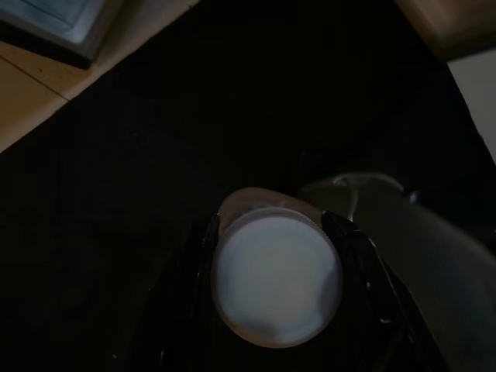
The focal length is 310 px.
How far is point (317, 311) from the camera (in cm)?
8.4
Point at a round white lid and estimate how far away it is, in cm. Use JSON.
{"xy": [276, 273], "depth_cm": 8.6}
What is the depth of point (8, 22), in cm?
34.8
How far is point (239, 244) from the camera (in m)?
0.09
